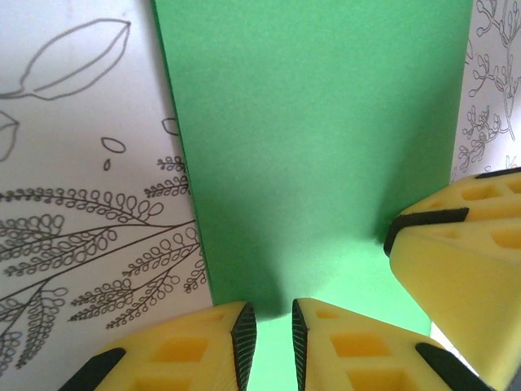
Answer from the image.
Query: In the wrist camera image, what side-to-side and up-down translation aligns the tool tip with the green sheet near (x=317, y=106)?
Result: 0.012 metres to the right, 0.057 metres up
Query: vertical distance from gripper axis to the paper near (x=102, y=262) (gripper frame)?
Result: 0.031 metres up
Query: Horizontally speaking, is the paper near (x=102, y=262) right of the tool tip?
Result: nope
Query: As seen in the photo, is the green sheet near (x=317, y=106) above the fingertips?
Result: yep
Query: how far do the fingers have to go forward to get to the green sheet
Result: approximately 0.015 metres
